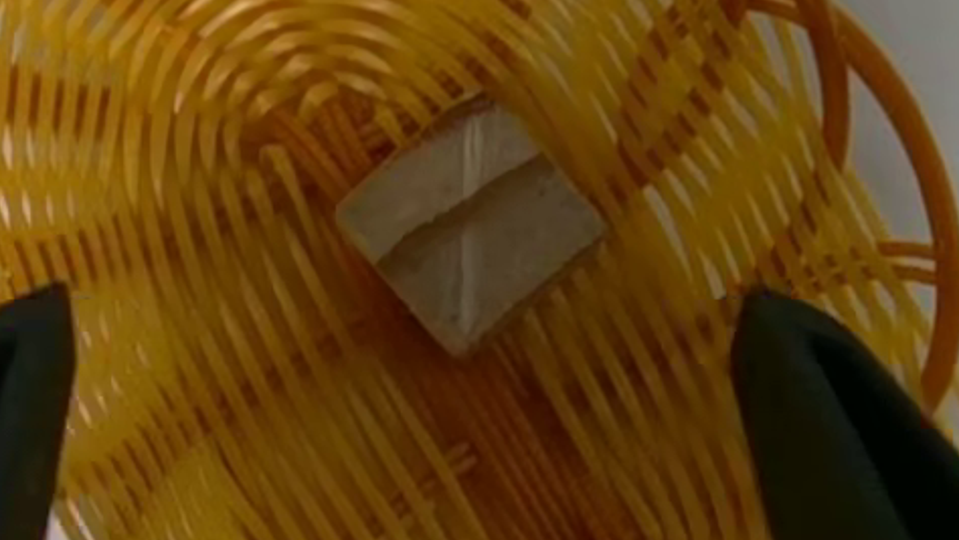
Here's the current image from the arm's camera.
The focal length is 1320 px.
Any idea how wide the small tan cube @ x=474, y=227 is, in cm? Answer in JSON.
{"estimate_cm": 2.7}
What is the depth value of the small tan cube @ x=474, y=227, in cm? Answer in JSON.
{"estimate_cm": 17.8}
